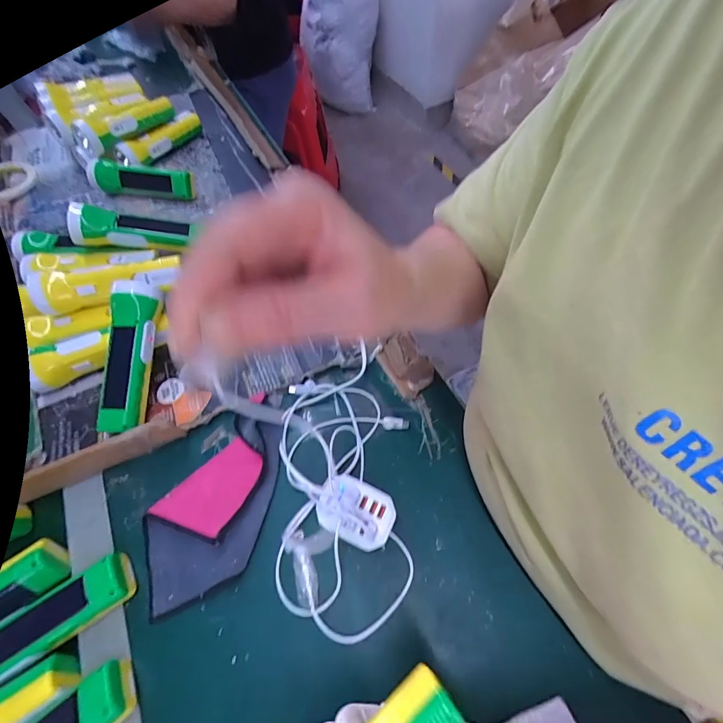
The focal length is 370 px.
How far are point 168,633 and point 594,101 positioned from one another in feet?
1.660

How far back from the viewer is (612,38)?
19.4 centimetres

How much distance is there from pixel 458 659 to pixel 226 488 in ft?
0.859

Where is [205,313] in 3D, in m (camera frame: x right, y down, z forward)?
(-0.053, -0.016, 0.125)

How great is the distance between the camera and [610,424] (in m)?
0.199

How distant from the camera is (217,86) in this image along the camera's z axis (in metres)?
0.756

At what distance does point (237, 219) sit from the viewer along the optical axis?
134mm

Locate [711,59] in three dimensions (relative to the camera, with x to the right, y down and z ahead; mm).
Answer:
(152, -131, 159)

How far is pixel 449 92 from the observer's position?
1.876 meters

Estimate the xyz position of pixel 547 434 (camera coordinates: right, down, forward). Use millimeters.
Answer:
(117, 46, 231)

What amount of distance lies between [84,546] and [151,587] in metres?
0.095

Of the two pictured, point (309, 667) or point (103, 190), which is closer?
point (309, 667)

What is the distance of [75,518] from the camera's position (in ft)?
1.285

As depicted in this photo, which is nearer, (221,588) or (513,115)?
(221,588)

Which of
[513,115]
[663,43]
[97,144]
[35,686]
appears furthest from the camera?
[513,115]

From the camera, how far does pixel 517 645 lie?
0.319m

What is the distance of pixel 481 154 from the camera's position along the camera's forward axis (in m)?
1.839

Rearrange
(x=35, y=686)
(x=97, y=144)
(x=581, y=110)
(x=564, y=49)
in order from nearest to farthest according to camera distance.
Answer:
(x=581, y=110) → (x=35, y=686) → (x=97, y=144) → (x=564, y=49)

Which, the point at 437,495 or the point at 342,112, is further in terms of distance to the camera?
the point at 342,112

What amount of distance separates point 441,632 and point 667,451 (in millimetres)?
260

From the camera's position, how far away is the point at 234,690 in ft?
1.022

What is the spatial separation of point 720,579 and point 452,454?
0.240 m

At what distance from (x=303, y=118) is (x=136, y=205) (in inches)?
30.05
